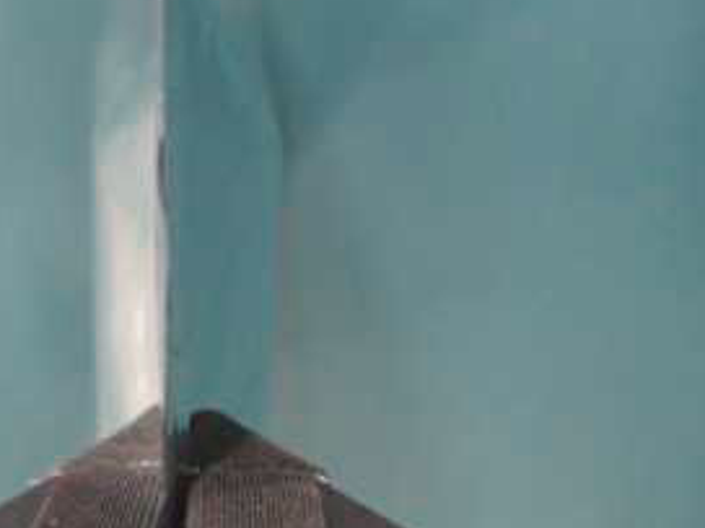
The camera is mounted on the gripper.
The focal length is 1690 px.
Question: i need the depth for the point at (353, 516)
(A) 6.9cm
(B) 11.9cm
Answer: B

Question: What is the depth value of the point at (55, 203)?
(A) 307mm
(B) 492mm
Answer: A

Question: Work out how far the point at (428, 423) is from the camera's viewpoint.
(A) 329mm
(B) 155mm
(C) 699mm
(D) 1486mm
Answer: A

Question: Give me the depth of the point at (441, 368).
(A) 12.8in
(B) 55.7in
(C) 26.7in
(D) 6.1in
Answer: A

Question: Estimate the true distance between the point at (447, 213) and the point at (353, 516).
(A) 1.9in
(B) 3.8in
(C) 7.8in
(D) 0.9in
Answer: C

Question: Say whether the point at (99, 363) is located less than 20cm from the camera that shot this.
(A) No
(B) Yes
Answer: A

